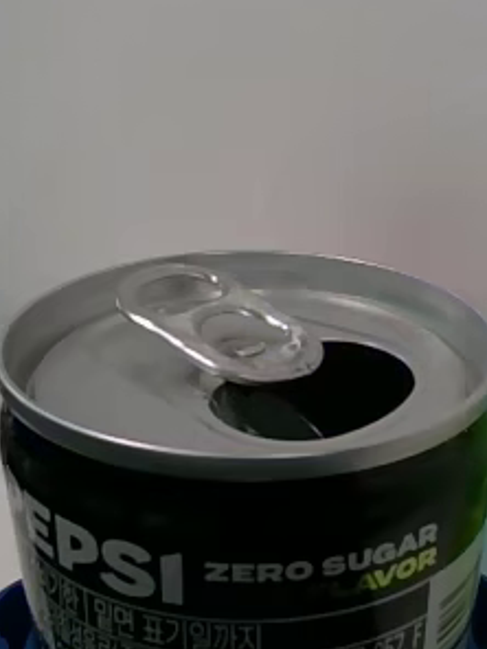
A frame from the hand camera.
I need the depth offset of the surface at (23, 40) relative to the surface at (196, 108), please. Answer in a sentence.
The depth of the surface at (23, 40) minus the depth of the surface at (196, 108) comes out to 18.1 cm.
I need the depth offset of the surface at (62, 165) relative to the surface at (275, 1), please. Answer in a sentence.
The depth of the surface at (62, 165) minus the depth of the surface at (275, 1) comes out to 29.4 cm.
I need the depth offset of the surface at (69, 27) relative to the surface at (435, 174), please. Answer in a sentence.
The depth of the surface at (69, 27) minus the depth of the surface at (435, 174) comes out to 26.1 cm.
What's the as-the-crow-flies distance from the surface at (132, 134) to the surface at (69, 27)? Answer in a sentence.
In the real scene, the surface at (132, 134) and the surface at (69, 27) are separated by 12.1 cm, point to point.
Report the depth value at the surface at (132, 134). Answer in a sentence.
The camera sees the surface at (132, 134) at a depth of 71.7 cm.
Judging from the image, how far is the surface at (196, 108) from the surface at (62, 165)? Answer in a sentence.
The distance separating the surface at (196, 108) and the surface at (62, 165) is roughly 24.1 cm.
